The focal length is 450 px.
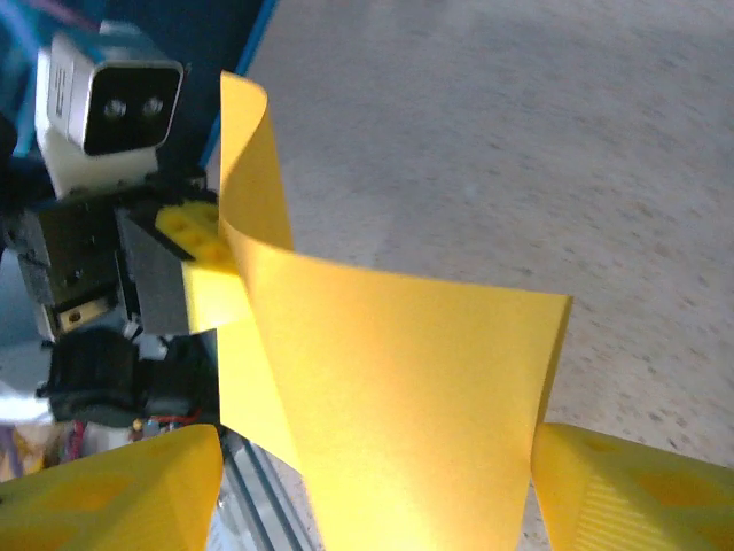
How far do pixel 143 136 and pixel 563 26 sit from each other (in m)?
0.254

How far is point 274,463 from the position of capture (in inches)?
15.44

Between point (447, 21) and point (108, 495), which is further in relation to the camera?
point (447, 21)

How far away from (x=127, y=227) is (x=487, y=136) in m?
0.228

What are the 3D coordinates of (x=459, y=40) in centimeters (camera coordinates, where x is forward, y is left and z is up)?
(34.1, -6.9, 18.3)

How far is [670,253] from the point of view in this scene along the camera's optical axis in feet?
0.693

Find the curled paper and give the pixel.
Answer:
(390,390)

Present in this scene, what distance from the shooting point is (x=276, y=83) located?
0.547 meters

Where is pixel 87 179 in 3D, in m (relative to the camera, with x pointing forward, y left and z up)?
(0.201, 0.127, 0.045)

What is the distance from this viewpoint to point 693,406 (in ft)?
0.634

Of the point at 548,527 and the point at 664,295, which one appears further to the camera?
the point at 664,295

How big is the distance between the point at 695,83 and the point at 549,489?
0.753 ft

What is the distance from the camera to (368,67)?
1.371 ft

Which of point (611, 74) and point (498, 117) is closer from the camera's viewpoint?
point (611, 74)

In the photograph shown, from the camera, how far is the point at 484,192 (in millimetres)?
295

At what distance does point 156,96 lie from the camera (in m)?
0.190

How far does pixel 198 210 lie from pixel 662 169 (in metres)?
0.227

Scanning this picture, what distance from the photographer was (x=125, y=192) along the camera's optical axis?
20.3 centimetres
